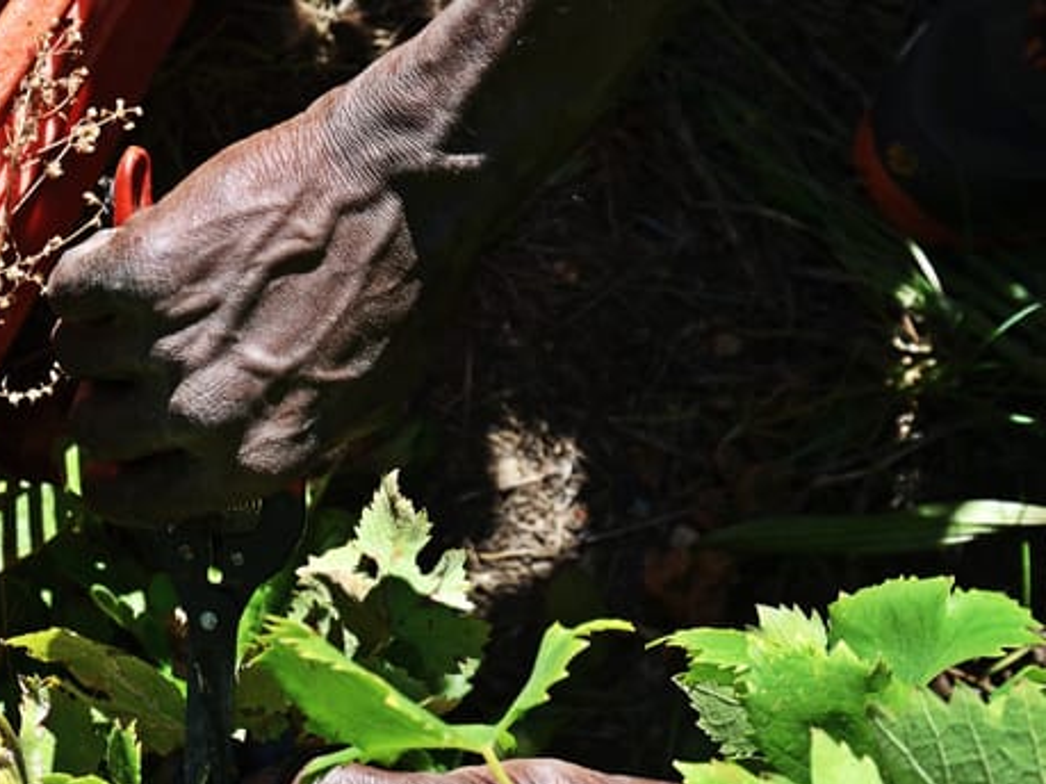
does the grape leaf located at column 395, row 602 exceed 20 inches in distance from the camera yep
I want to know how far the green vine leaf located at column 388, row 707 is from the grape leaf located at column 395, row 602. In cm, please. 21.6 centimeters
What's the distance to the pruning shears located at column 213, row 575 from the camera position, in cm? 79.5 centimeters
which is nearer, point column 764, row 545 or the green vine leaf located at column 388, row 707 the green vine leaf located at column 388, row 707
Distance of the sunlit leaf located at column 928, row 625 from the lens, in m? 0.645 meters
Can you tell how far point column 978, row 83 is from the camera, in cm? 99.9 centimeters
